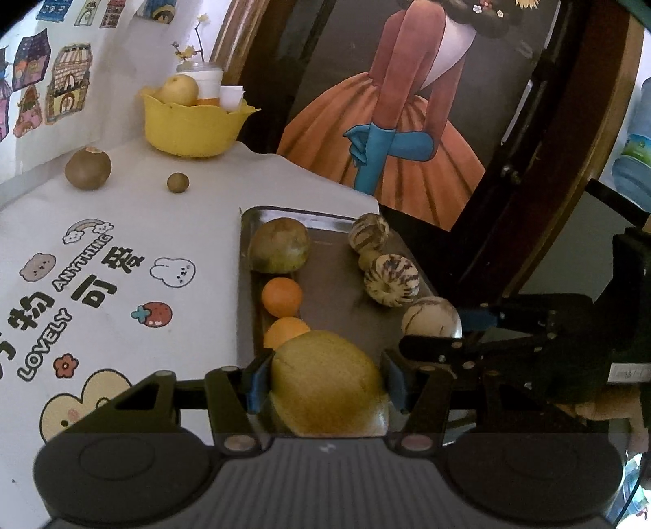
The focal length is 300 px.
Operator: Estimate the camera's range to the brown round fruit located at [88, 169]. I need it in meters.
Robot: 0.253
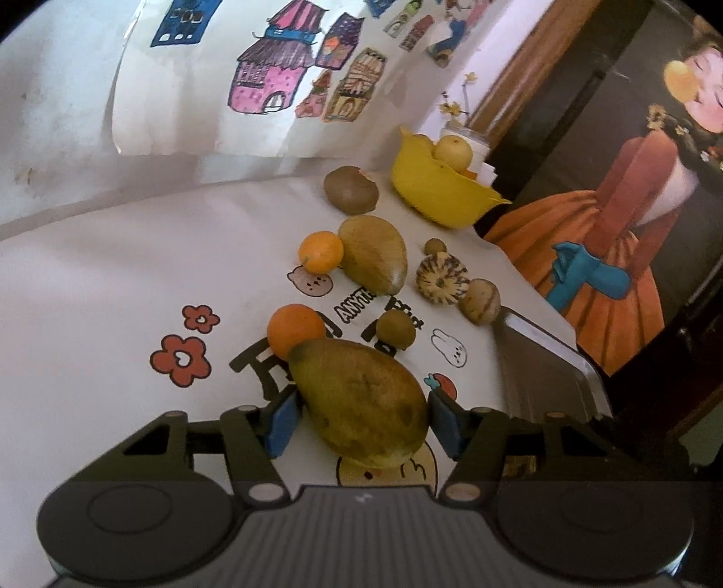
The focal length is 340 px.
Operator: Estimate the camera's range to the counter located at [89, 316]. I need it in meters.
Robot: 0.129
